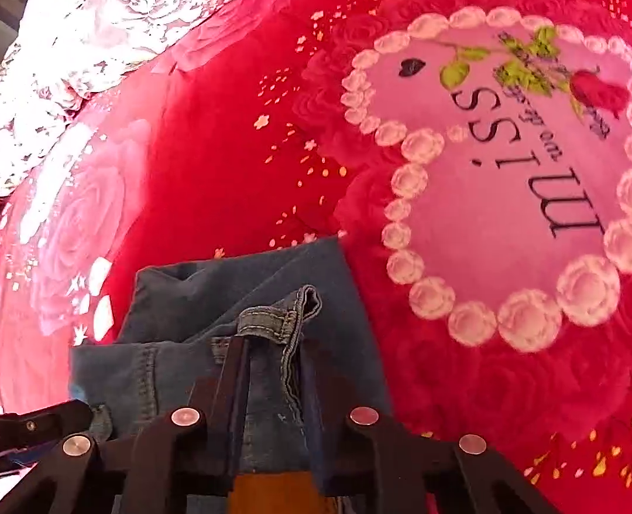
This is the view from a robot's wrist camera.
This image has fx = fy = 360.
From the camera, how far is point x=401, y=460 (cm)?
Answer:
6.5cm
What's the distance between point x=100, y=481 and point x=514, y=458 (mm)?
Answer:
150mm
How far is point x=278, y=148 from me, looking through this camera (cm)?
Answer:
24.2cm
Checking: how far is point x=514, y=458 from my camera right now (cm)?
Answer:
11.9cm
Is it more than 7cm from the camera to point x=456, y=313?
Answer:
yes
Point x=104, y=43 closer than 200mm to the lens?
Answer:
no
